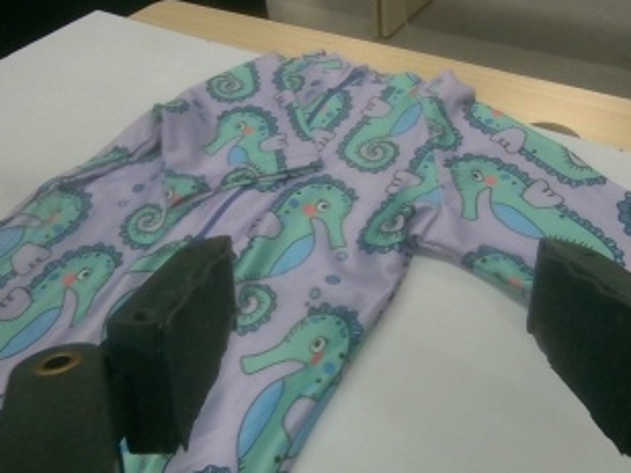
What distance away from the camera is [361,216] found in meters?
0.280

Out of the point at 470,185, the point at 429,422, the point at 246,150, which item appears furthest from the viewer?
the point at 246,150

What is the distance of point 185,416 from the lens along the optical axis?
0.233 feet

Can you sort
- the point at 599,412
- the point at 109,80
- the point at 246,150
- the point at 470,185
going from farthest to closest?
1. the point at 109,80
2. the point at 246,150
3. the point at 470,185
4. the point at 599,412

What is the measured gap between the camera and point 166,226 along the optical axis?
0.976ft

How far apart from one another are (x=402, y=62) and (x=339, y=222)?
0.803ft

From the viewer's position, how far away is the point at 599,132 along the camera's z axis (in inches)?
13.28

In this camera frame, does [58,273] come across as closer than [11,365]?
No

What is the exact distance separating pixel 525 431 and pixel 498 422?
1.1 cm

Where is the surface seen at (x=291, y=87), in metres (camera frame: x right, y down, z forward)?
(-0.020, -0.128, 0.381)

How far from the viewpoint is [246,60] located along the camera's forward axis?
1.438 feet

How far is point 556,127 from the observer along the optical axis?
34.8 cm

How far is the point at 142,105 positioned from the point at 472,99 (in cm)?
28.6

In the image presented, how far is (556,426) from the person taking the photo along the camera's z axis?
18.8cm

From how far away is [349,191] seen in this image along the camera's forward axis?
296 millimetres

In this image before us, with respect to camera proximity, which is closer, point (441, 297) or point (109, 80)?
point (441, 297)

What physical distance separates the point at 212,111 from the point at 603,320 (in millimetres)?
346

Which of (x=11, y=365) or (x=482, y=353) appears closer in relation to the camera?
(x=482, y=353)

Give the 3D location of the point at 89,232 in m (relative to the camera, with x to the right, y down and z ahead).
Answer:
(-0.151, -0.003, 0.306)

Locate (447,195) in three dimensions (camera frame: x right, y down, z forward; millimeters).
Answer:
(83, -26, 275)

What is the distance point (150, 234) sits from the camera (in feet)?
0.975

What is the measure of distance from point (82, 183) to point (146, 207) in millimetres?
64

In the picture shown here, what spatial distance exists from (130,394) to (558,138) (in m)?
0.327
